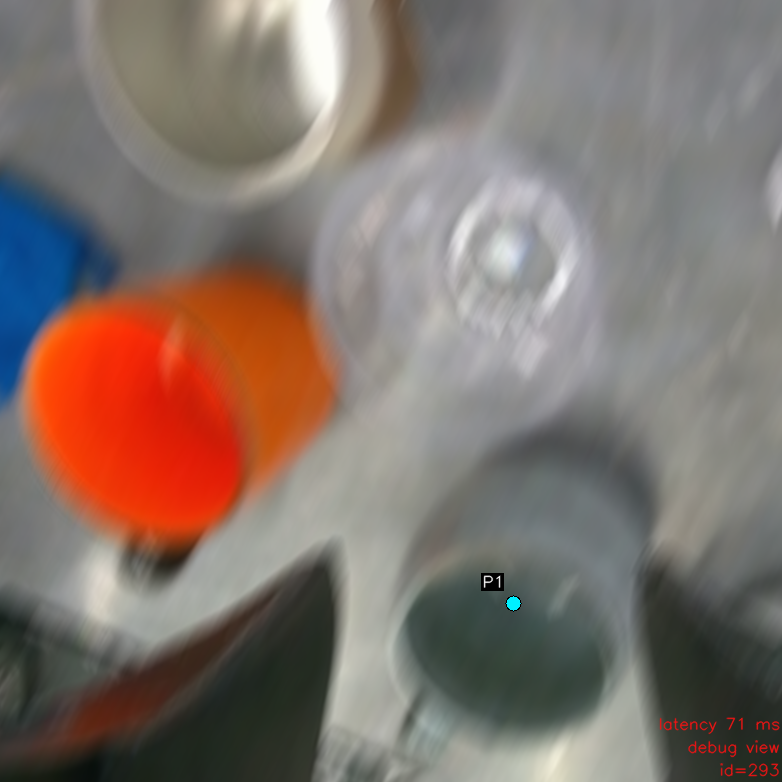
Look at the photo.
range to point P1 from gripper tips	167 mm
